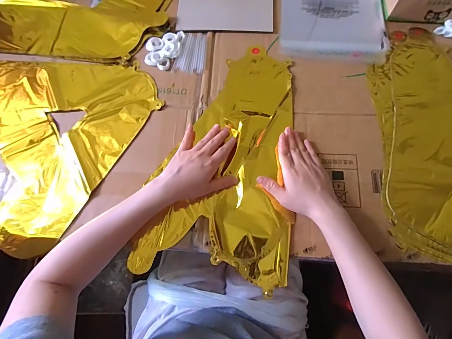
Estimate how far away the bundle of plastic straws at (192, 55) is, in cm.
51.8
